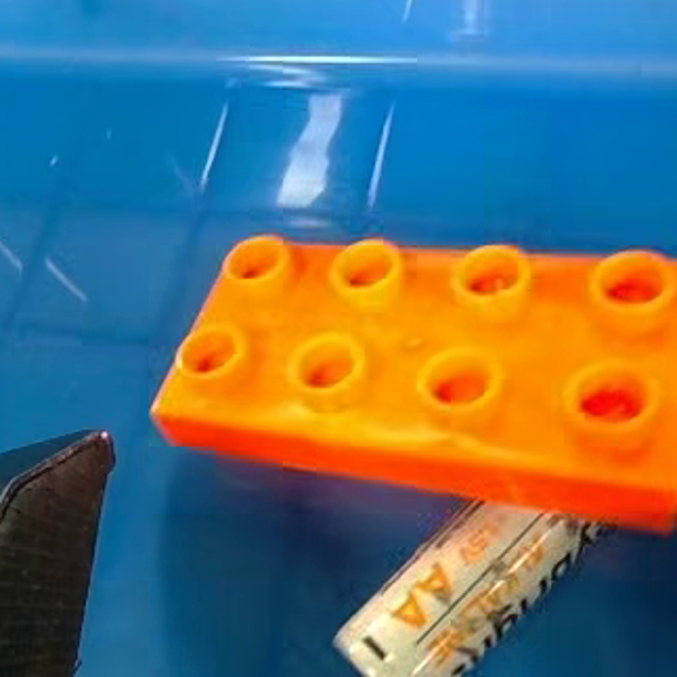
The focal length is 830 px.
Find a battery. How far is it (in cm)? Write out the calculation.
Position in the image: (447, 606)
Edges: (424, 543), (510, 626)
Size in the image = √((510 − 424)² + (626 − 543)²) = 120 px
Physical size ≈ 1.3 cm
Distance = focal length × physical size ÷ size in the image = 830 × 1.3 ÷ 120 = 9.0 cm
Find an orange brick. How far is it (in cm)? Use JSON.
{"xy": [495, 372], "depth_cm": 8.8}
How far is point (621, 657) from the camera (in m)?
0.098
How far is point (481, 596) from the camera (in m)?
0.094
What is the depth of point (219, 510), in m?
0.114
